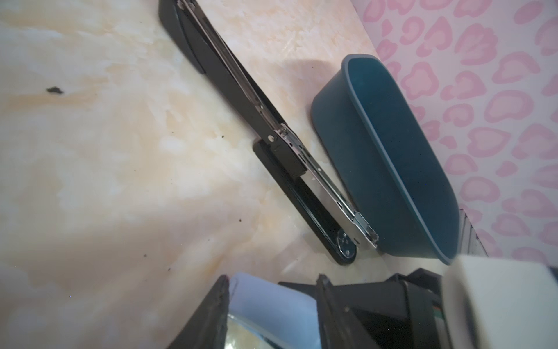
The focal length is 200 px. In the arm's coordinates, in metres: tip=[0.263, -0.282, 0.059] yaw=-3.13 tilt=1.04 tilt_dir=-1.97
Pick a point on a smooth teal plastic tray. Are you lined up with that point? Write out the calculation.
Smooth teal plastic tray: pixel (380, 153)
Going straight down, the gripper lands at: (239, 284)
Gap right in the picture: about 0.127 m
Gap up in the picture: about 0.108 m
Picture right, in the arm's axes = (cos(yaw), sin(yaw)) = (cos(-3.13), sin(-3.13)) = (-1.000, -0.012)
Picture up, in the arm's axes = (-sin(yaw), cos(yaw)) = (0.012, -1.000)
Move = gap right * picture right + gap up * picture up = 0.127 * (-1.000, -0.012) + 0.108 * (0.012, -1.000) = (-0.126, -0.110) m
Target = tip + move = (0.263, -0.282) + (-0.126, -0.110) = (0.137, -0.392) m
Distance to move = sqrt((-0.126)^2 + (-0.110)^2) = 0.167 m
Lined up (within 0.02 m)? 0.167 >= 0.02, so no
